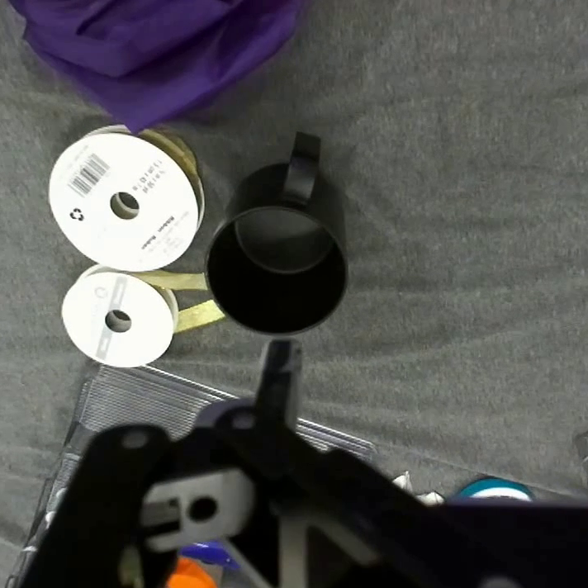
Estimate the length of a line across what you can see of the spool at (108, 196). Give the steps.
Physical span ≈ 10.4 cm
Edges: (48, 188), (203, 209)
Span in the image = √((203 − 48)² + (209 − 188)²) = 156 px
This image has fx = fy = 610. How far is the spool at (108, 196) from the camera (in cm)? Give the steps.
Distance from the camera = focal length × physical span ÷ span in the image = 610 × 10.4 ÷ 156 = 40.7 cm
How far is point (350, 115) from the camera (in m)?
0.403
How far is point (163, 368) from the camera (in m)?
0.502
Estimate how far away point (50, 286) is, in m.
0.467
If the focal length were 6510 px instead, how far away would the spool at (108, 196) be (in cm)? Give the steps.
Distance from the camera = focal length × physical span ÷ span in the image = 6510 × 10.4 ÷ 156 = 434.0 cm
